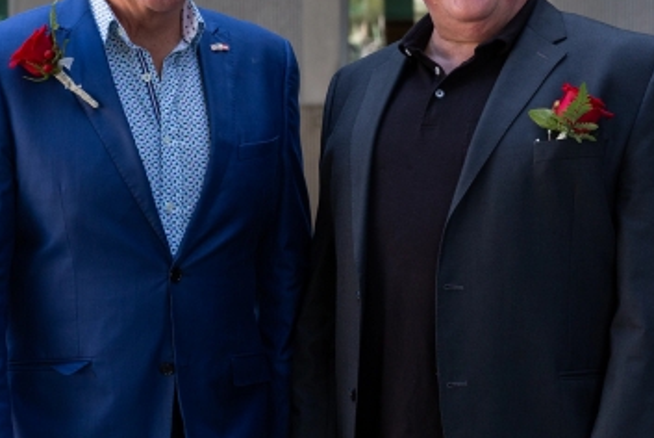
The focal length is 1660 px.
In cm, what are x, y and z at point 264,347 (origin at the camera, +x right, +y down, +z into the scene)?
(-12, 24, 312)

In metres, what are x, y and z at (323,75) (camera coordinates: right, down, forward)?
(-0.03, -1.27, 14.71)

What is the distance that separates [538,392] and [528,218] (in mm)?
288

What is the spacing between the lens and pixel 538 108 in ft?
9.00

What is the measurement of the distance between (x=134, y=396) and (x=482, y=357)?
2.03 ft

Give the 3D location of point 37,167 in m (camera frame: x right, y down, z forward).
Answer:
(-0.50, -0.09, 2.86)

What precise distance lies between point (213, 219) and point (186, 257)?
9 centimetres

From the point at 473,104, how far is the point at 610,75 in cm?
24

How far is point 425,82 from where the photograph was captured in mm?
2955

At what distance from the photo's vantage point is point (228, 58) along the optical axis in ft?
10.2

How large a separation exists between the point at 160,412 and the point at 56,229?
0.37 m

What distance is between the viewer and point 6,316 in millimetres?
2866

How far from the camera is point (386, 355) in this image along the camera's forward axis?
2.88 meters

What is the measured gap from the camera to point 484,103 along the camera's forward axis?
2842mm

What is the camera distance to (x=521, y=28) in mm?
2889

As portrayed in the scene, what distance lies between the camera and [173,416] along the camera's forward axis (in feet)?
9.57

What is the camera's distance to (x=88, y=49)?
2.97 meters

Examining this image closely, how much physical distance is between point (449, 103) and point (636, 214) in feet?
1.29
